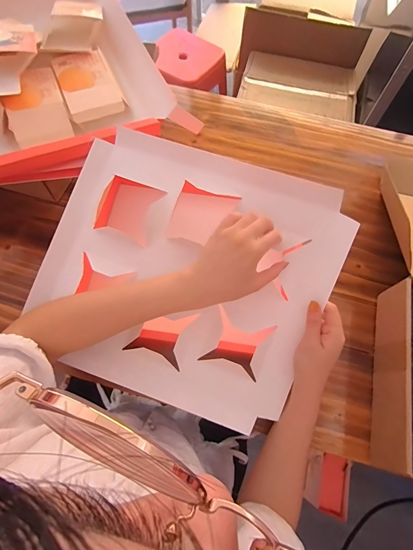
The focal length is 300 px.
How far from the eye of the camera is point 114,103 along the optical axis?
476mm

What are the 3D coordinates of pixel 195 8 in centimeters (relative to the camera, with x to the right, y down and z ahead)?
(-8.1, -187.8, 208.0)

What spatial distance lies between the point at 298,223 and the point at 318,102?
3.303 feet

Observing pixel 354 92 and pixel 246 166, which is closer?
pixel 246 166

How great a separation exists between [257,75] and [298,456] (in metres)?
1.342

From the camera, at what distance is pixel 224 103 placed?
0.694 m

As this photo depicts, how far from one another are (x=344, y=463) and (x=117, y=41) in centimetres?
108.8

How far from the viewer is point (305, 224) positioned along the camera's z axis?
1.256 ft

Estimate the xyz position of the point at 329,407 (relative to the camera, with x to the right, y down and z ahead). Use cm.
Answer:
(18.6, 20.0, 44.7)

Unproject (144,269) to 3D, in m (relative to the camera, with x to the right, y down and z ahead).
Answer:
(-0.089, -0.008, 0.426)

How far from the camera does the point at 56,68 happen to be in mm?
501

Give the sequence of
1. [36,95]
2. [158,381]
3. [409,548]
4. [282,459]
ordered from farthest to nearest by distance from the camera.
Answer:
[409,548] > [36,95] > [158,381] > [282,459]

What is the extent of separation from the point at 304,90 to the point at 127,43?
87.2 centimetres

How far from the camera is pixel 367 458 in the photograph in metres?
0.419

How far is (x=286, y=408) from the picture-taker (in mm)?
401

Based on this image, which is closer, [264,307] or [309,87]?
[264,307]

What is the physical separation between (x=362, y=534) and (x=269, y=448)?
1.032m

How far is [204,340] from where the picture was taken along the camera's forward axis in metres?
0.421

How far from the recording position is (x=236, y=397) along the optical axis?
41.7 centimetres

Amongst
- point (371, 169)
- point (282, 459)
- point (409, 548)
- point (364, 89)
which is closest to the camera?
point (282, 459)

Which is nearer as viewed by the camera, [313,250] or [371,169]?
[313,250]

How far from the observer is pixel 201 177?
1.345 ft

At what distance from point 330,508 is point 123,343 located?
70.2 centimetres
